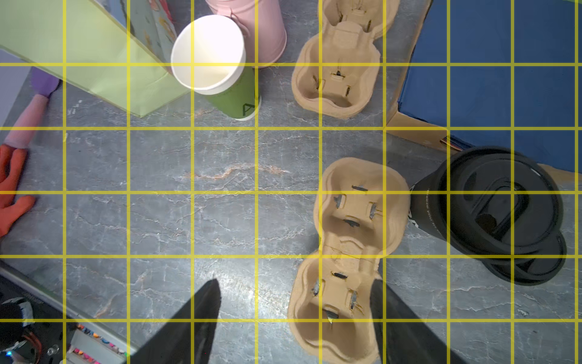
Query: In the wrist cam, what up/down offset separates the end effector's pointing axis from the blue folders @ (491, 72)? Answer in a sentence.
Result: According to the wrist camera, the blue folders @ (491, 72) sit relative to the claw's center line at 8 centimeters up.
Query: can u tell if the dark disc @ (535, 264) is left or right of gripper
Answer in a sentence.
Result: Compared with the jaws, the dark disc @ (535, 264) is off to the right.
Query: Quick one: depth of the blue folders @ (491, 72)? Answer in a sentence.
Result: Measured from the camera, the blue folders @ (491, 72) are 24 centimeters away.
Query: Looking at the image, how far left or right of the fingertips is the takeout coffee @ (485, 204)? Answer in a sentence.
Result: Centering the tool tip on the takeout coffee @ (485, 204) calls for a sideways translation of 15 centimeters right.
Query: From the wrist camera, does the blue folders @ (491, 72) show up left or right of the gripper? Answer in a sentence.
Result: Compared with the jaws, the blue folders @ (491, 72) are off to the right.
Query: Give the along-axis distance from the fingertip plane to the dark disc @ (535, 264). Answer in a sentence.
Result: Along the tool axis, the dark disc @ (535, 264) sits beyond the tool tip by 10 centimeters.
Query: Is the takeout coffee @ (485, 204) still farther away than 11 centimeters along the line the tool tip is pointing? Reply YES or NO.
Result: NO
